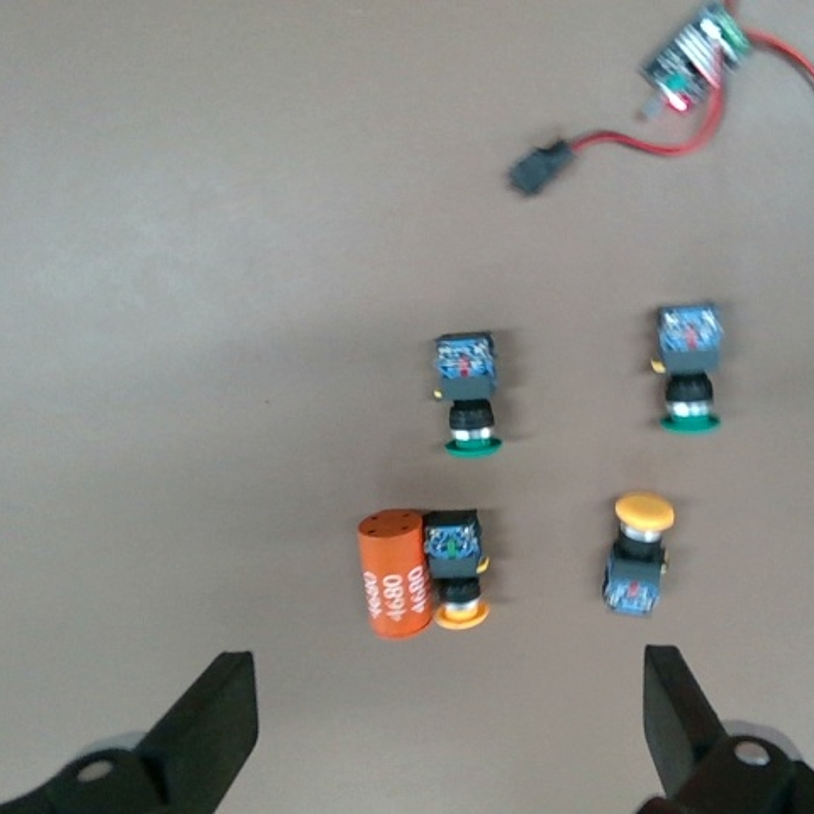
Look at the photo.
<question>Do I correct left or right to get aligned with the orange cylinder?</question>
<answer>left</answer>
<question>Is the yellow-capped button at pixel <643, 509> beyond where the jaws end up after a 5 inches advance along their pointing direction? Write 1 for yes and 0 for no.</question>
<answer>1</answer>
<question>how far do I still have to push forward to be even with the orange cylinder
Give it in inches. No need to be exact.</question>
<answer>11</answer>
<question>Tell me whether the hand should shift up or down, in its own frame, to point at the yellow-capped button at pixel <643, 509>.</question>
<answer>down</answer>
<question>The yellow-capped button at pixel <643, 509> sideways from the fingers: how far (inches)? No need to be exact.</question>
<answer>4 to the right</answer>
